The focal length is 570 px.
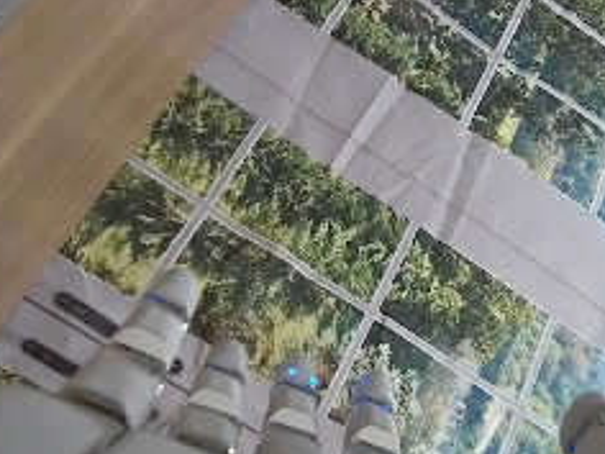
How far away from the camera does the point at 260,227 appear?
0.62 meters

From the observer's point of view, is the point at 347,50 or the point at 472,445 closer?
the point at 472,445

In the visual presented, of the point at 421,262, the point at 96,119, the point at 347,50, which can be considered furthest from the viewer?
the point at 347,50

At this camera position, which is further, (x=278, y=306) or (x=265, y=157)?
(x=265, y=157)

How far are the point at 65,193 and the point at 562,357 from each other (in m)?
0.53

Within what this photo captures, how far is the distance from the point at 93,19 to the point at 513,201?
0.48 m

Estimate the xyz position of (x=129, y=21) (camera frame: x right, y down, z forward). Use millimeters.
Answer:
(-123, -135, 480)

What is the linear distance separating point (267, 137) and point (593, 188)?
0.42 meters

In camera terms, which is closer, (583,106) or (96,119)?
(96,119)

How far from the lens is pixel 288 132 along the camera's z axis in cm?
67.0

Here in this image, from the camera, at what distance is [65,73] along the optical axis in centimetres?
43.0

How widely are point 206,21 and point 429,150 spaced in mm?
273

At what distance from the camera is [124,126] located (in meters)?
0.57

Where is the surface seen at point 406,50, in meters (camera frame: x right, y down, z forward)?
(0.137, -0.200, 0.751)

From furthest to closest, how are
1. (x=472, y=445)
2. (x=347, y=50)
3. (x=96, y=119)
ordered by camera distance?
(x=347, y=50), (x=472, y=445), (x=96, y=119)

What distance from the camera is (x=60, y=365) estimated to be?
0.53 m

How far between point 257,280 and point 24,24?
11.49 inches

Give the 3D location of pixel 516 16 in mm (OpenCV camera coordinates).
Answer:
(301, -263, 810)

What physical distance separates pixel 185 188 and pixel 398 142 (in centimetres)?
25.0

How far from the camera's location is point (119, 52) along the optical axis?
0.49 m

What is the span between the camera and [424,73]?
744mm

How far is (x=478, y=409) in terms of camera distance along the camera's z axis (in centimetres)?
58.0

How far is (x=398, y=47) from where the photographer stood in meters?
0.75
